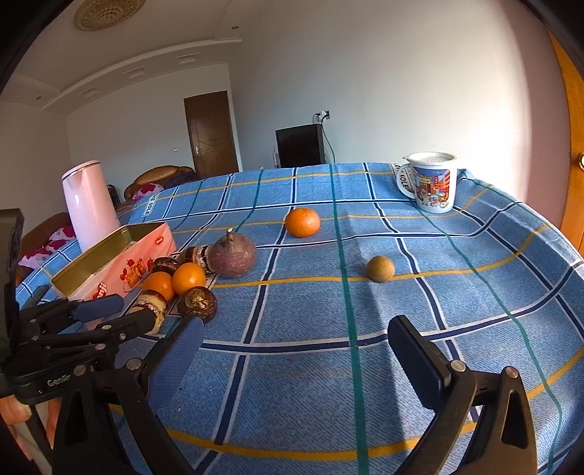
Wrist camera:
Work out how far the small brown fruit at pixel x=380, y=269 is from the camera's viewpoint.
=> 19.7 cm.
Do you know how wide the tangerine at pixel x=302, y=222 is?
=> 4.8 cm.
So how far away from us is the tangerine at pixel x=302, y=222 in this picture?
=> 29.2 cm.
